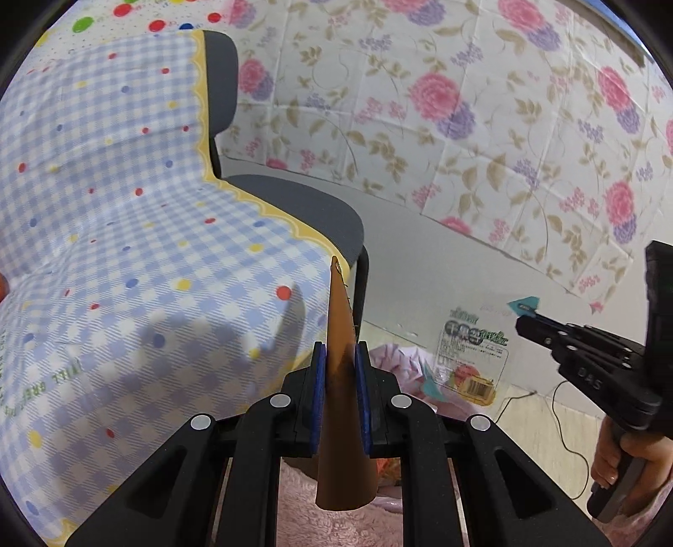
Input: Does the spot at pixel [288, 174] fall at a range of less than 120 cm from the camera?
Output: Yes
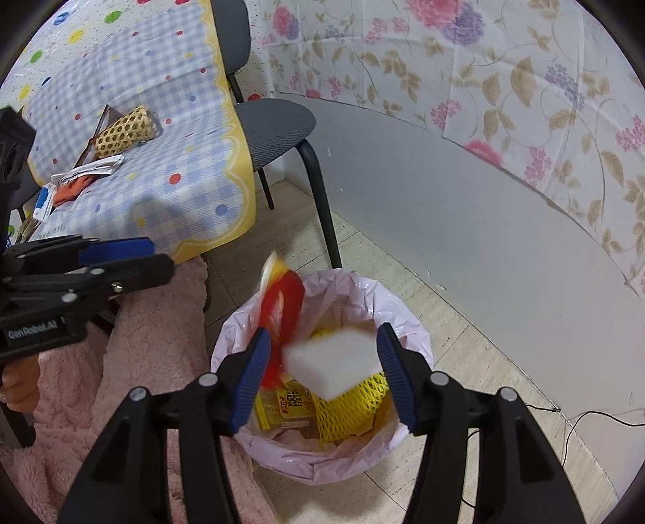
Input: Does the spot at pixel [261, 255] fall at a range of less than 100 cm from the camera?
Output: Yes
